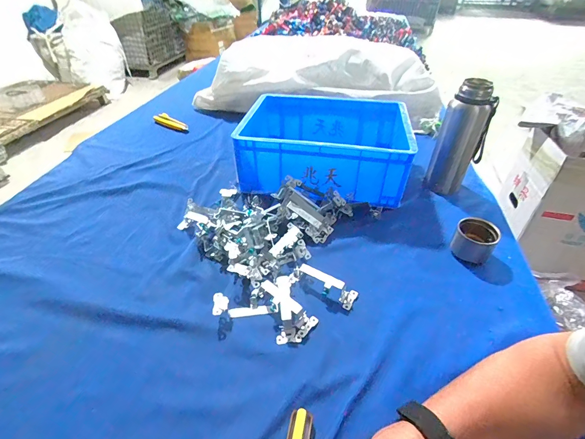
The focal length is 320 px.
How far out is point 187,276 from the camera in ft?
1.663

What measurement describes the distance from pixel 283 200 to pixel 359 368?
0.303 meters

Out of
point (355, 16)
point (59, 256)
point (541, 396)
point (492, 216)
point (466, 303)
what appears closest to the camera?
point (541, 396)

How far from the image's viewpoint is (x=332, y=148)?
568 mm

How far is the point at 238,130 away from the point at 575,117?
117.6 centimetres

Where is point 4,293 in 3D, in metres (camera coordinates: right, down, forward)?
(-0.441, 0.113, 0.486)

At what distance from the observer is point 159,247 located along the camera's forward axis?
1.834ft

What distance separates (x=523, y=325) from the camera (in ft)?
1.463

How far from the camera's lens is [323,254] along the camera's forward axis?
1.777 ft

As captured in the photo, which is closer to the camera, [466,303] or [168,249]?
[466,303]

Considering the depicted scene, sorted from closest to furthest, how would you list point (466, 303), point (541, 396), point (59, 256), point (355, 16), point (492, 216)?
point (541, 396) → point (466, 303) → point (59, 256) → point (492, 216) → point (355, 16)

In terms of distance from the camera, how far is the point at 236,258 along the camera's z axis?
1.636ft

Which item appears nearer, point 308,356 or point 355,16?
point 308,356

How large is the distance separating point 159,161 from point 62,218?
0.250 m

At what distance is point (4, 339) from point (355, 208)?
1.872 ft

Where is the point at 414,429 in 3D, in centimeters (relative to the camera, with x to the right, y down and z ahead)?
(10.9, 18.8, 28.5)

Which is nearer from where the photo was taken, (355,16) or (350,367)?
(350,367)

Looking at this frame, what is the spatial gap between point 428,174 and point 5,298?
802 millimetres

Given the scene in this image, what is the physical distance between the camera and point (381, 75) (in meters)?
0.907

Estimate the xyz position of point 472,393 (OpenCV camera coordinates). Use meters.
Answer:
(0.176, 0.169, 0.309)

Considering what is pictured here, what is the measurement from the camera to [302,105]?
788mm

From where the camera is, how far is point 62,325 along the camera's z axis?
0.440 meters

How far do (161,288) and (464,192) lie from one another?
2.044 feet
